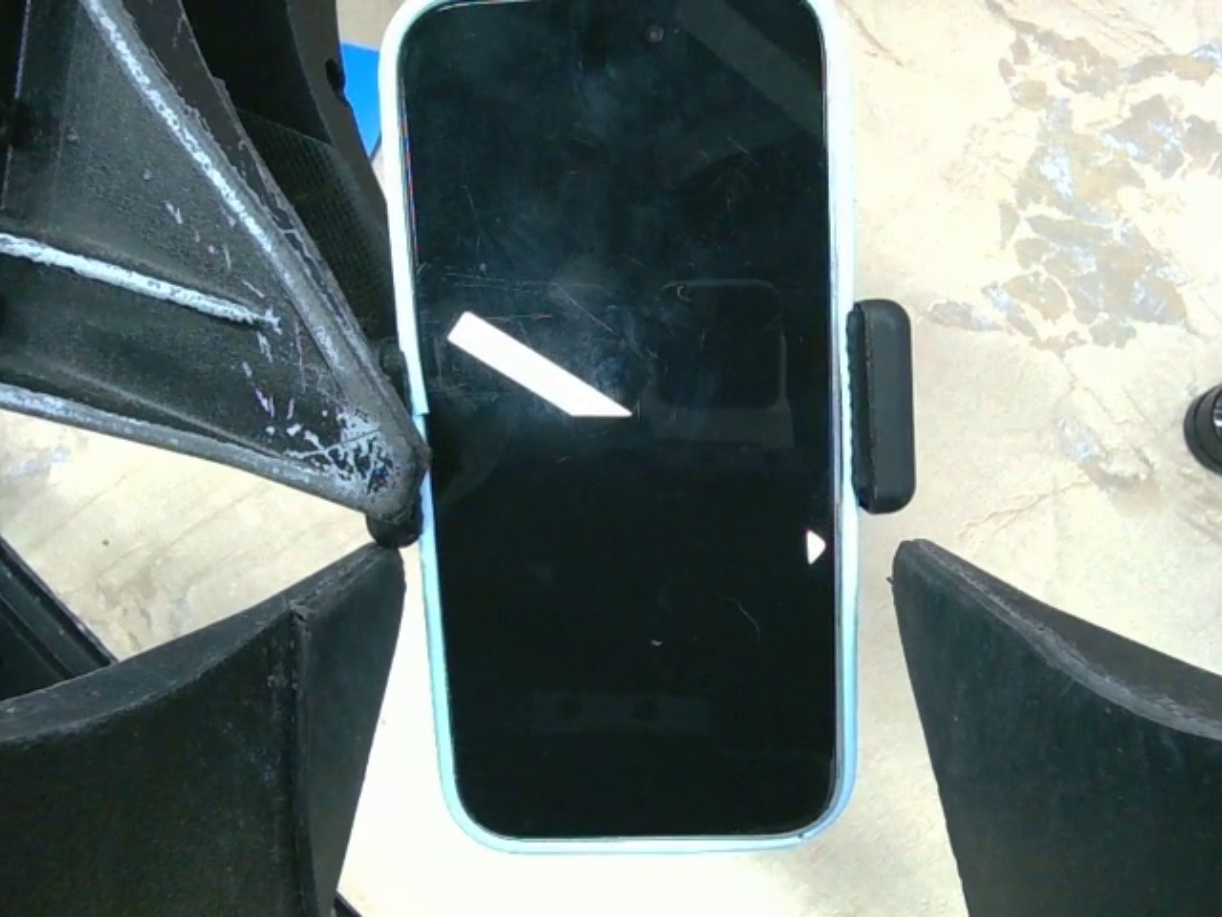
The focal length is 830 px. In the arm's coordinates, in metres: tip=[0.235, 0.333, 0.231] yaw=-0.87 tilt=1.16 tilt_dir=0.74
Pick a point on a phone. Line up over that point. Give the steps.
Phone: pixel (621, 128)
Where the gripper would land: (648, 556)
Error right in the image ~ 0.000 m
Error up in the image ~ 0.063 m
Image right, in the arm's axes = (cos(yaw), sin(yaw)) = (cos(-0.87), sin(-0.87)) = (0.645, -0.764)
Image up, in the arm's axes = (-sin(yaw), cos(yaw)) = (0.764, 0.645)
Move = error right * image right + error up * image up = 0.000 * (0.645, -0.764) + 0.063 * (0.764, 0.645) = (0.048, 0.041) m
Goal = tip + move = (0.235, 0.333) + (0.048, 0.041) = (0.283, 0.374) m
Distance to move = sqrt(0.048**2 + 0.041**2) = 0.063 m
Lined up before the move (within 0.02 m)? 0.063 >= 0.02, so no
